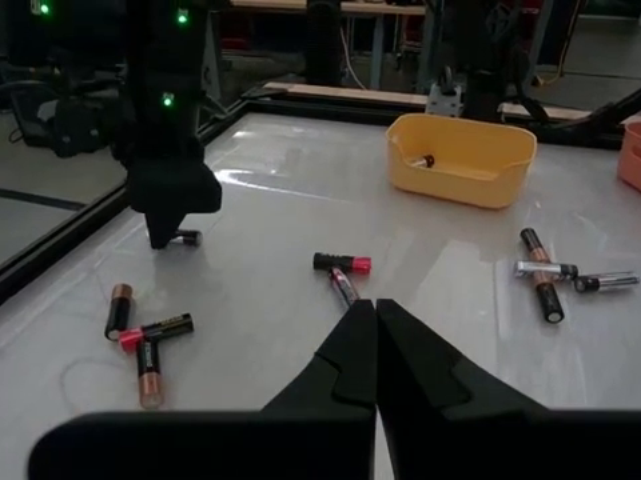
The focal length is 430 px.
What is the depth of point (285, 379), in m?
0.281
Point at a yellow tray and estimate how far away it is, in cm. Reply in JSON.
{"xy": [484, 152], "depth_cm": 50.8}
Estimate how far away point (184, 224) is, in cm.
42.8
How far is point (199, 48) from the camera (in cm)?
31.6
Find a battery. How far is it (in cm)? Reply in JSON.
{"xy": [605, 282], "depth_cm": 35.1}
